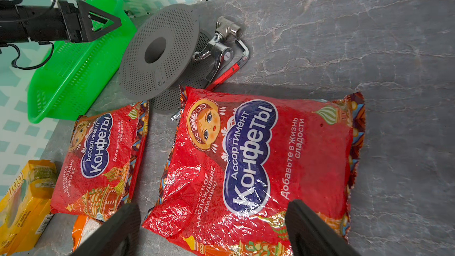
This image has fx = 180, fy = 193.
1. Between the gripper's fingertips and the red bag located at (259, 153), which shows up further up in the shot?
In the shot, the red bag located at (259, 153) appears further up.
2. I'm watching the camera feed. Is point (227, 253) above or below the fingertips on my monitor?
In the image, point (227, 253) is below the fingertips.
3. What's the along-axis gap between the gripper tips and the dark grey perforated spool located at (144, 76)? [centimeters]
Along where the gripper points, the separation between its tips and the dark grey perforated spool located at (144, 76) is 26.5 cm.
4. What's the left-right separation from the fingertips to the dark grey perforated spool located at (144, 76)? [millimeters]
With respect to the gripper tips, the lateral displacement of the dark grey perforated spool located at (144, 76) is 130 mm left.
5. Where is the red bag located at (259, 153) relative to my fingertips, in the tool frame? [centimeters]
The TCP reaches the red bag located at (259, 153) after a tool-frame translation of 4.9 cm right, 3.1 cm down and 9.2 cm forward.
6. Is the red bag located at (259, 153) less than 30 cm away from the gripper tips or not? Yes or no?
Yes.
